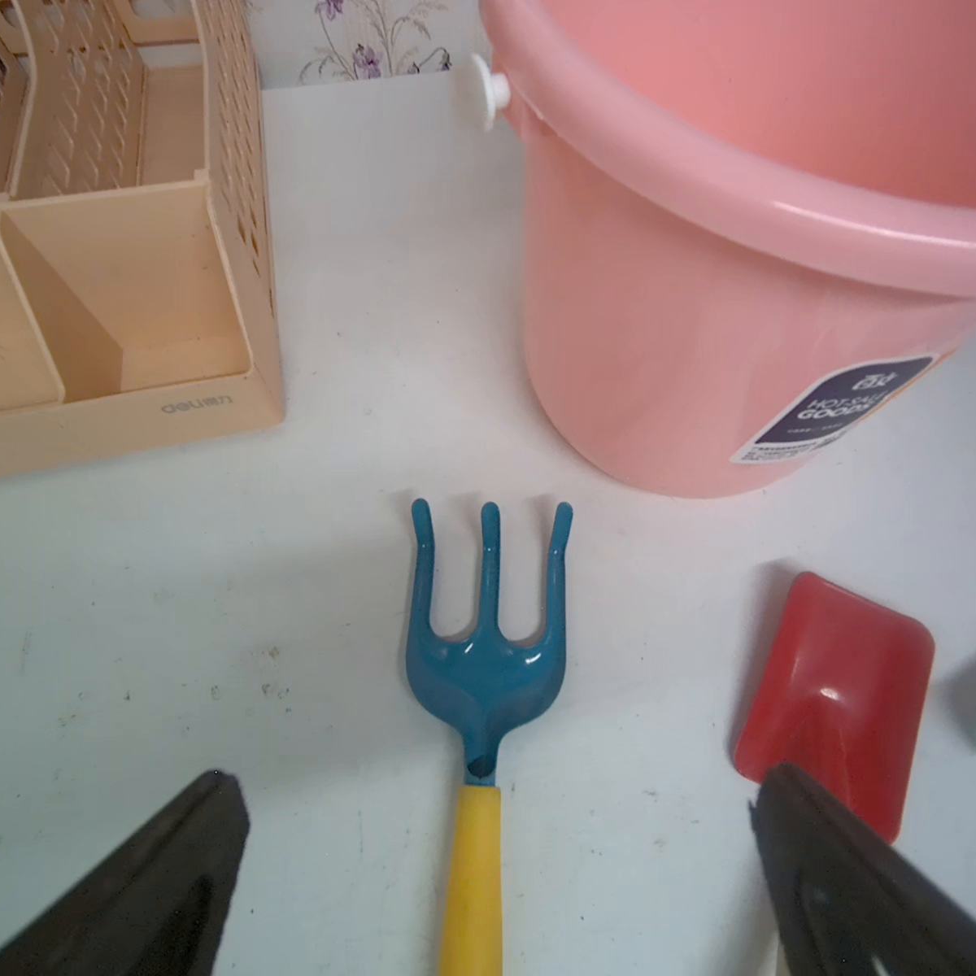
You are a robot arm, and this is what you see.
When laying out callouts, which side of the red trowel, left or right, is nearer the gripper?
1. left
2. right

1. left

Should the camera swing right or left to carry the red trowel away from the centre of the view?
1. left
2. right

1. left

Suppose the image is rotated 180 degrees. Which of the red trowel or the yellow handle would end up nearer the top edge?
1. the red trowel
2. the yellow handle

2. the yellow handle

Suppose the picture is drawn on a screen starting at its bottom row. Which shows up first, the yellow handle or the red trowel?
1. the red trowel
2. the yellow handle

2. the yellow handle

